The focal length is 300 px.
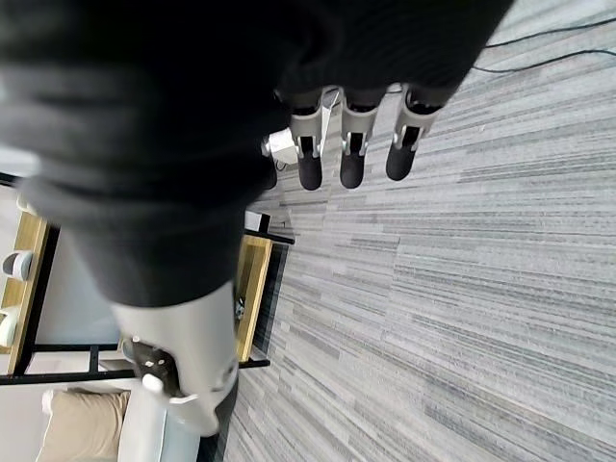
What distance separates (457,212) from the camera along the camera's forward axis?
712 millimetres

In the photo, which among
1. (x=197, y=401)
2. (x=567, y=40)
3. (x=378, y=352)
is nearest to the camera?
(x=197, y=401)

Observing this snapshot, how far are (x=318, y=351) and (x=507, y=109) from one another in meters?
0.83

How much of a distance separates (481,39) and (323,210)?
108.1 centimetres

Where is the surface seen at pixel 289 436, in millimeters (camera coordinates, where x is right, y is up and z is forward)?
(-19, -656, 1045)

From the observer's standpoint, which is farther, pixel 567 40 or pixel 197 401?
pixel 567 40

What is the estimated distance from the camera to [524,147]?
0.62 metres

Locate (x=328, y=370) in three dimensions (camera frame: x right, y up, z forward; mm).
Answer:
(107, -392, 957)

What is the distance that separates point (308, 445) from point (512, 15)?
127.9cm

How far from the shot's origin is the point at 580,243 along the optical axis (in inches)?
20.37

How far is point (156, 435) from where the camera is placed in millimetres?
1194

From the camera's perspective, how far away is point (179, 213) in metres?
0.05

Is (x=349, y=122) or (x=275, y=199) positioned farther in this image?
(x=275, y=199)

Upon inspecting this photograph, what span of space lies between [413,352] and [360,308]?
0.20 m

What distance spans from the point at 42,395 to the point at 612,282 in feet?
7.17

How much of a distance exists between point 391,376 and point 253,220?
0.92m

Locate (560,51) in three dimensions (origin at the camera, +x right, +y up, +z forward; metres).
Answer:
(0.529, 0.388, 0.593)

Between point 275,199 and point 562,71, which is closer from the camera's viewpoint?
point 562,71

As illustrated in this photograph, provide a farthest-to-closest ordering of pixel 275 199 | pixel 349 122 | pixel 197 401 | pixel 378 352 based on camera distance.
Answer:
pixel 275 199 → pixel 378 352 → pixel 349 122 → pixel 197 401

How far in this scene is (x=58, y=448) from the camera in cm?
137.7

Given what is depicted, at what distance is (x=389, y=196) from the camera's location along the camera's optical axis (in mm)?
891

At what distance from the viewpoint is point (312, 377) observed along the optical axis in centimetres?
101.0

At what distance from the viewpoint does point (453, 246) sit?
703 mm
